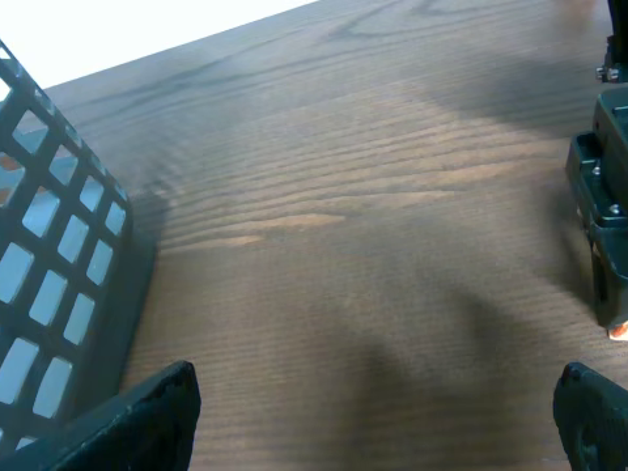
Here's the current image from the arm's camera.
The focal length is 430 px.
Input: lateral delta fingertips to the grey basket located at (x=51, y=254)
[inches]
Output: 6.2 inches to the left
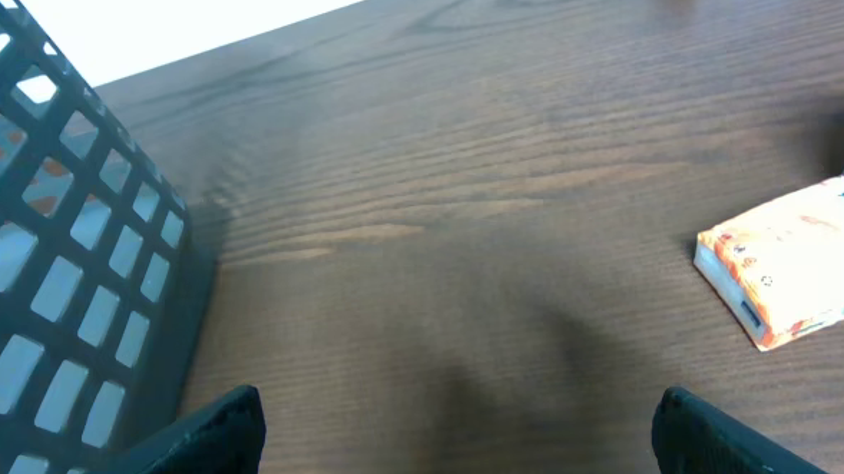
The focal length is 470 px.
Input: lateral delta fingertips to the grey basket located at (x=102, y=271)
[inches]
Output: 6.3 inches to the left
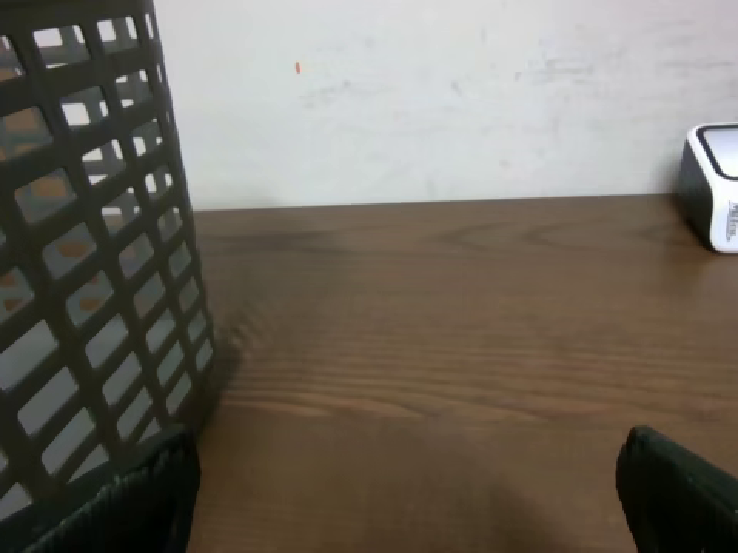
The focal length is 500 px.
Input: lateral delta fingertips to the grey basket located at (x=59, y=324)
[inches]
Output: 5.1 inches to the left
